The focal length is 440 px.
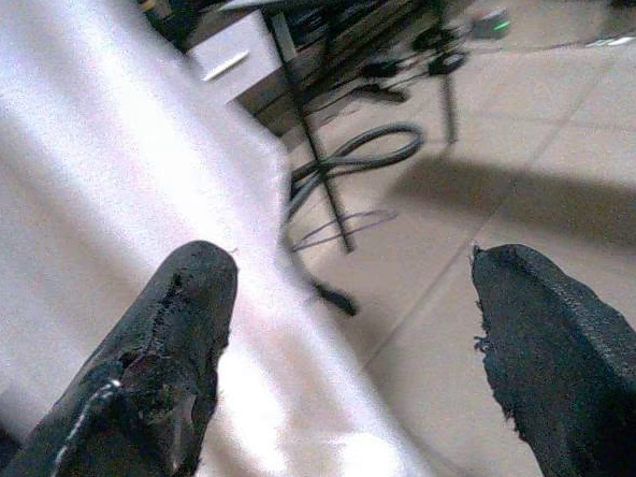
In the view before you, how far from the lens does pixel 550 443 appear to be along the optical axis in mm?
69

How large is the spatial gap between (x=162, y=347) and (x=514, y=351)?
0.063m

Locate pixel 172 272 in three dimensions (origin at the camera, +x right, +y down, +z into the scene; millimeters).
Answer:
(-27, 6, 81)

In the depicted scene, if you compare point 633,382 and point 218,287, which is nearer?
point 633,382

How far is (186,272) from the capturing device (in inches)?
3.24

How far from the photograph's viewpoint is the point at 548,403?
0.070m

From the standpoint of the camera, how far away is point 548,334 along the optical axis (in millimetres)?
71

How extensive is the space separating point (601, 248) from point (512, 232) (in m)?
0.182

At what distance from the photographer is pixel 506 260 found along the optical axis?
87 millimetres

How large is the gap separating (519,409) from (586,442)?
0.057ft

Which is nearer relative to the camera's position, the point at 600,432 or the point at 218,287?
the point at 600,432

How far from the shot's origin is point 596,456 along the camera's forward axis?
0.060 metres

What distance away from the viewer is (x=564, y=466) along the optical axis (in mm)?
66

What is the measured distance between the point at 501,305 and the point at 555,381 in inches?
0.84

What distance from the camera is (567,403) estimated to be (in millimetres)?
65

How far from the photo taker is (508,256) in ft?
0.286

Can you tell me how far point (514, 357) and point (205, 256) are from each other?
0.210ft

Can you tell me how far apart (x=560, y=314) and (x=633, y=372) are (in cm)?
1.4

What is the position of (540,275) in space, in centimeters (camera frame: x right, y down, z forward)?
(4.0, 0.7, 7.6)

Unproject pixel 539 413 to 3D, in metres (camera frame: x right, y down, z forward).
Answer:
(0.037, 0.029, 0.072)
